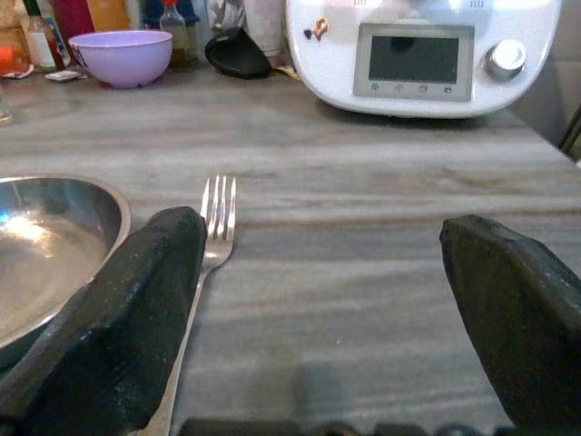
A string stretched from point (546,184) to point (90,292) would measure 33.4 centimetres.
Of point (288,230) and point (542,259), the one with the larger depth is point (288,230).
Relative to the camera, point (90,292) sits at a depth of 6.3 centimetres.
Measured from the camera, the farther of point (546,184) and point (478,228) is point (546,184).
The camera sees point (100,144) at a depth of 36.2 centimetres.
